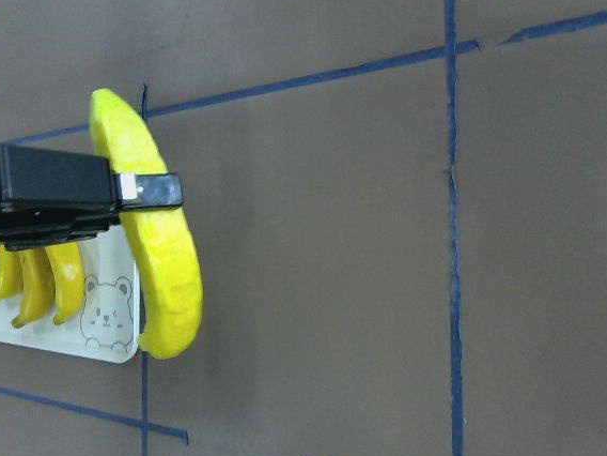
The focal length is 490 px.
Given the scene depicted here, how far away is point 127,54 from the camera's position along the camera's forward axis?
2.196 ft

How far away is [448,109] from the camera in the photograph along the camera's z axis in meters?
0.443

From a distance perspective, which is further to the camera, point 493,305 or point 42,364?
point 42,364

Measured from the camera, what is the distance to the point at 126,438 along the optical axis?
0.653 meters

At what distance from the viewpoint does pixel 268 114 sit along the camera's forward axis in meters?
0.547

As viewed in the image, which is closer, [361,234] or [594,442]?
[594,442]

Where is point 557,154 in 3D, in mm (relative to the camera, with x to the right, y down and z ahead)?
(206, -60, 396)

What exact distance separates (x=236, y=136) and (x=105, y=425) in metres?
0.432

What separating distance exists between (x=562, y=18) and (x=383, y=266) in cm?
25.8

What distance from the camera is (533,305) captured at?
1.322ft

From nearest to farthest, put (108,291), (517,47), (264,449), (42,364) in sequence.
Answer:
1. (517,47)
2. (264,449)
3. (108,291)
4. (42,364)

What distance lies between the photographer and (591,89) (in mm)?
384

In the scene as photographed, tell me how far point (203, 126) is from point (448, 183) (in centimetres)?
30.5

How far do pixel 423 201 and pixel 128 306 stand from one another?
1.365ft

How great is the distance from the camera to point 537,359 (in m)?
0.401

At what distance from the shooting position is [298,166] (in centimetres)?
52.5

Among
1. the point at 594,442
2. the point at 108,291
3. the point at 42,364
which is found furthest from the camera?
the point at 42,364

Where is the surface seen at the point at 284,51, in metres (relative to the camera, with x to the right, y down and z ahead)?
(-0.020, -0.191, 0.537)

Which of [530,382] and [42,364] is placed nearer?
[530,382]

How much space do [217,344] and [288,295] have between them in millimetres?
115

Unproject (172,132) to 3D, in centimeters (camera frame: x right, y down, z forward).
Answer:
(-16.4, -12.0, 62.4)

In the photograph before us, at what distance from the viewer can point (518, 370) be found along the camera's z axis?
1.338ft

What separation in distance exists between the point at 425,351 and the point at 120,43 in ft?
1.839
